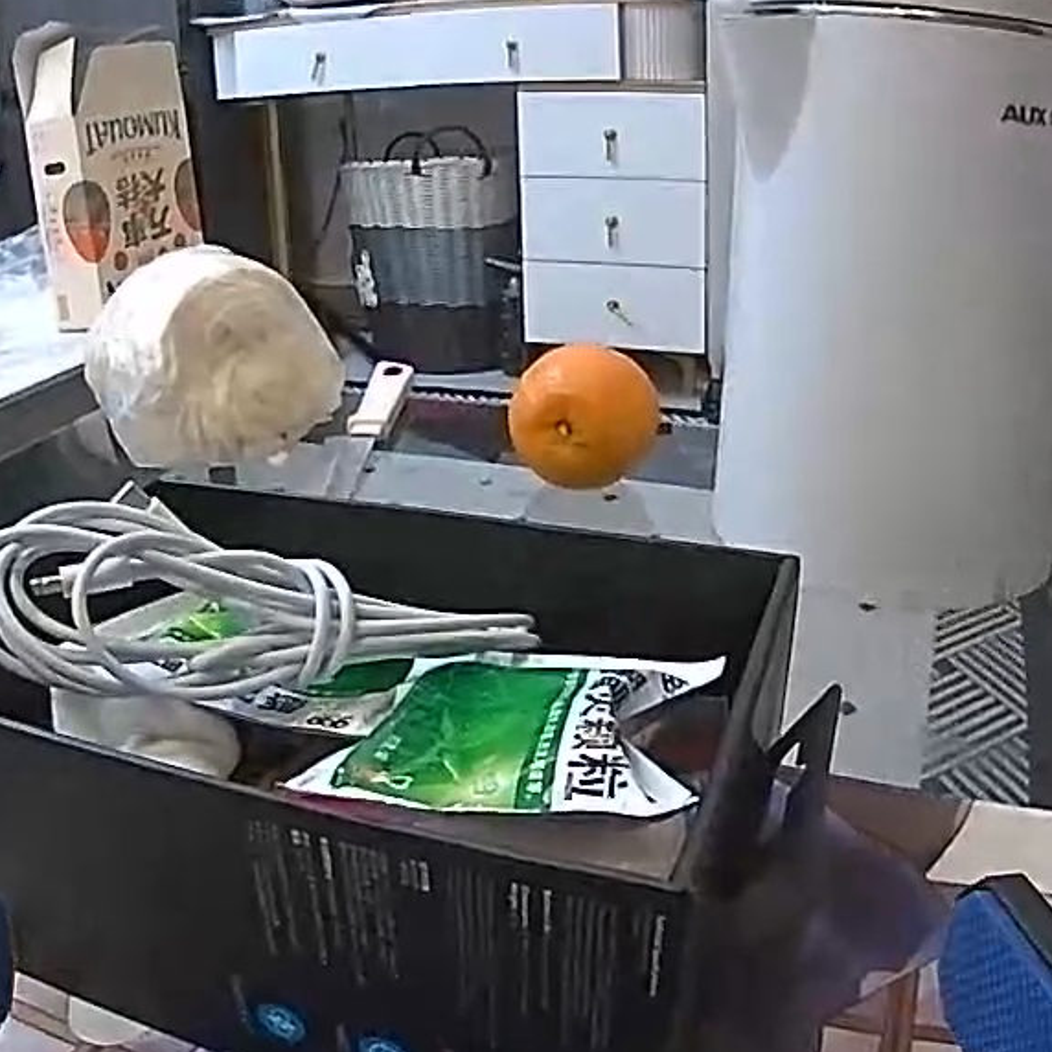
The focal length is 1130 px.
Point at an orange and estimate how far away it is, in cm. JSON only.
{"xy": [583, 414], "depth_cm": 46.5}
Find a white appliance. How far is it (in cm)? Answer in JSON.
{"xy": [931, 131], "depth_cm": 32.3}
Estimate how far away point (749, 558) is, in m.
0.25
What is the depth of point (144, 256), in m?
1.25
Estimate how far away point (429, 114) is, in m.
2.35
